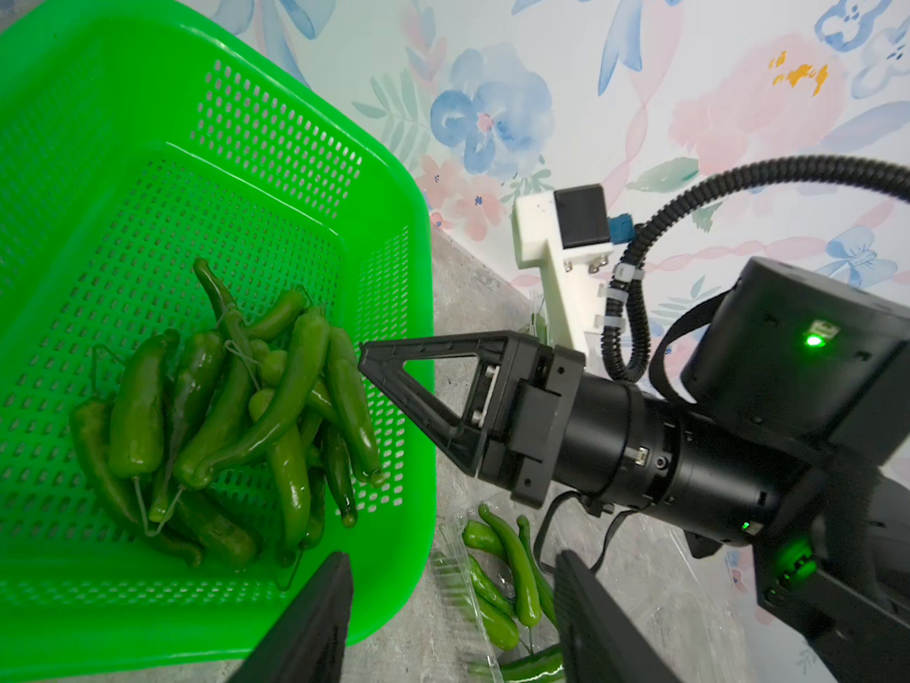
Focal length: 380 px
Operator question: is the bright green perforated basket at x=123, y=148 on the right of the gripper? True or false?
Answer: False.
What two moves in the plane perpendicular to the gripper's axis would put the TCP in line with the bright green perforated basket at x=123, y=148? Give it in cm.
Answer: 25.0 centimetres to the left; 8.4 centimetres up.
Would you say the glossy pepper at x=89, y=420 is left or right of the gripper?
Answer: Left.
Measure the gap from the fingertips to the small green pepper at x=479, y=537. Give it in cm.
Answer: Approx. 27.5 centimetres.
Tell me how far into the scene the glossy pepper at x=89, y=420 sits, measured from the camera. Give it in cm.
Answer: Approx. 19.7 centimetres.
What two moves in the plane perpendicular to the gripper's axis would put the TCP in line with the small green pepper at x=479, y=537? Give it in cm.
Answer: 2.3 centimetres to the right; 21.2 centimetres down.
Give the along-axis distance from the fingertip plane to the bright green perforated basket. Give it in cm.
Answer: Approx. 25.8 centimetres.
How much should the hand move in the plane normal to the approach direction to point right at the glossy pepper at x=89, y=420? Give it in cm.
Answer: 18.9 centimetres to the left; 3.2 centimetres down.
